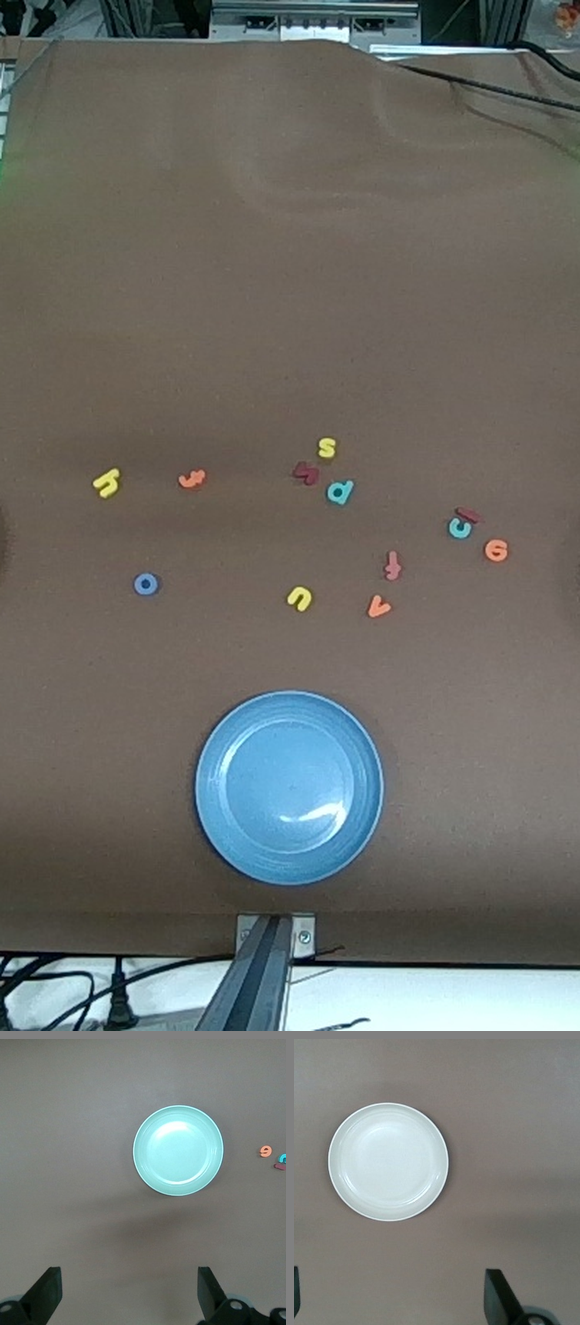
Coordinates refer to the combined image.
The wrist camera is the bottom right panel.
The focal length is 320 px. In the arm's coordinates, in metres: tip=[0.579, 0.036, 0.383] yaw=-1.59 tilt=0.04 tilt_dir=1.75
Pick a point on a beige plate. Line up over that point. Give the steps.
Beige plate: at (388, 1162)
Where the gripper would land: (415, 1167)
Error right in the picture ≈ -0.046 m
Error up in the picture ≈ 0.011 m
Picture right, in the arm's axes = (cos(yaw), sin(yaw)) = (cos(-1.59), sin(-1.59)) = (-0.019, -1.000)
Picture up, in the arm's axes = (-sin(yaw), cos(yaw)) = (1.000, -0.019)
Move = error right × picture right + error up × picture up = -0.046 × (-0.019, -1.000) + 0.011 × (1.000, -0.019) = (0.012, 0.046) m
Goal = tip + move = (0.579, 0.036) + (0.012, 0.046) = (0.591, 0.082) m
Distance to move = √(0.012² + 0.046²) = 0.048 m
Lined up already (within 0.02 m)? 0.048 ≥ 0.02, so no
